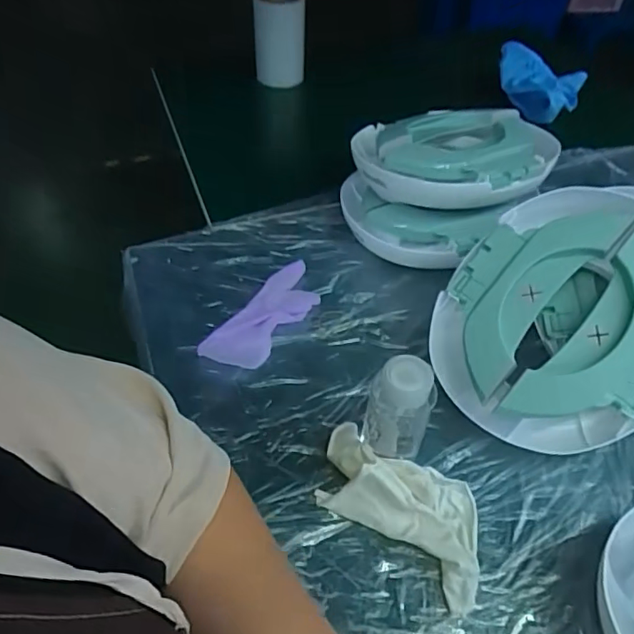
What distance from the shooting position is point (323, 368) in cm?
65.5

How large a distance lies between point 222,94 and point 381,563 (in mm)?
1198

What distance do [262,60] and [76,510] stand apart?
116.5 cm

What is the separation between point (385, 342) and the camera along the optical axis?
0.686m

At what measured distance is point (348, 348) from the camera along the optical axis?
2.221ft

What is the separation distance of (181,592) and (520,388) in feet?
1.273

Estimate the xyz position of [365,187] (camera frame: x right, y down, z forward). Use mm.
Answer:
(68, -180, 759)

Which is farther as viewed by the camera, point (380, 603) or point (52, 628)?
point (380, 603)

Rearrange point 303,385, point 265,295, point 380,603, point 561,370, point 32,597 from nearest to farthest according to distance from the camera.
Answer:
point 32,597 < point 380,603 < point 561,370 < point 303,385 < point 265,295

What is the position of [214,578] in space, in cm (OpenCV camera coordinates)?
(-5.8, 14.9, 31.2)

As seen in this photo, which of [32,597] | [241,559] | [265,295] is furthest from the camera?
[265,295]

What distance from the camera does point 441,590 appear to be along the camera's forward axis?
492mm

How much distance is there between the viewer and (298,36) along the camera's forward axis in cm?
101.3

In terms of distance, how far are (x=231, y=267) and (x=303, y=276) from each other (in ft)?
0.328

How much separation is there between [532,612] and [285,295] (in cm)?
43.5

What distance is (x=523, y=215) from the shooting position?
60.6cm

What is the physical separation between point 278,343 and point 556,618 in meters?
0.399

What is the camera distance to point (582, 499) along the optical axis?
1.814ft

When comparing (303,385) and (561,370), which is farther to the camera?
(303,385)

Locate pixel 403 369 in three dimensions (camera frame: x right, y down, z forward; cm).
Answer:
(7.8, 4.7, 49.5)

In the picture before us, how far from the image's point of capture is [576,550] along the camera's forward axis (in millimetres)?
514

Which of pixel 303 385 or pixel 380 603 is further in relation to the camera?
pixel 303 385

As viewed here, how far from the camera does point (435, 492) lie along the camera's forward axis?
52.6 centimetres
